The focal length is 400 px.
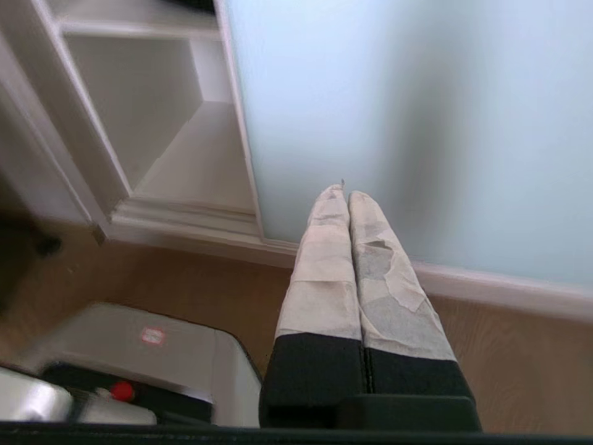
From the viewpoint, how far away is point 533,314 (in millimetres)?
863

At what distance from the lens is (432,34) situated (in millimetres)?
524

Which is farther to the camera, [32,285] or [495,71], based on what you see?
[32,285]

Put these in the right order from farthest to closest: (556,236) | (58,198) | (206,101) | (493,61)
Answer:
(206,101), (58,198), (556,236), (493,61)

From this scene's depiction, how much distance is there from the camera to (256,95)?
2.175 feet

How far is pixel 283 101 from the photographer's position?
0.660 metres

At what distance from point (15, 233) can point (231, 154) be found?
653 mm

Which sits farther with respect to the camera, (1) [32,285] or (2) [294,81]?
(1) [32,285]

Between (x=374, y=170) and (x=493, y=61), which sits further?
(x=374, y=170)

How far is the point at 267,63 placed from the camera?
0.617 m

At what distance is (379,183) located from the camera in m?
0.733

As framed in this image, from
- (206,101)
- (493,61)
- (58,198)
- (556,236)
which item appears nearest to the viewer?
(493,61)

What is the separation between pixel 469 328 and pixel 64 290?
0.979 m

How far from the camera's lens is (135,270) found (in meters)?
1.030

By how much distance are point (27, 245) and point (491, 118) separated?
1185 millimetres

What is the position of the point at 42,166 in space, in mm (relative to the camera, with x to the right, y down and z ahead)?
(-563, -124, 905)

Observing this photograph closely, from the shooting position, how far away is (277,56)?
60.5 centimetres

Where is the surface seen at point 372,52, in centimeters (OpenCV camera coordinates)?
(10.9, -24.0, 56.2)

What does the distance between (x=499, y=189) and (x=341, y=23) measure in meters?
0.379

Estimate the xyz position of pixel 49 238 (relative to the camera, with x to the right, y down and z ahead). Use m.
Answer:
(-0.671, 0.043, 1.104)

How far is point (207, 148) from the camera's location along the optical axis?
117.0 centimetres

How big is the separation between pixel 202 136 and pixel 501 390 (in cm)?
100.3

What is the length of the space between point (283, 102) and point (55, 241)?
80.4 centimetres
